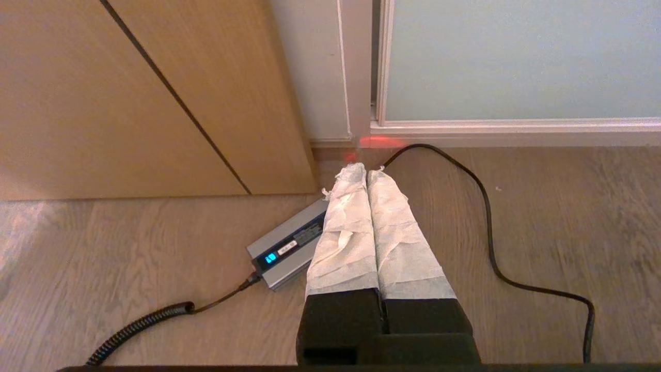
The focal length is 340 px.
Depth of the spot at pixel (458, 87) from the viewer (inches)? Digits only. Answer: 25.6
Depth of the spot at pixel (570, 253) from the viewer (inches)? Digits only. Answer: 26.7
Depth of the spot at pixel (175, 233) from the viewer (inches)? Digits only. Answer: 30.6
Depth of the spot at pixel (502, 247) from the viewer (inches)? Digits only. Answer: 27.3
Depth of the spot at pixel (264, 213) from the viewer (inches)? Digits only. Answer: 30.7
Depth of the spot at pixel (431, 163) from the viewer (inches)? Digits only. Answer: 31.0
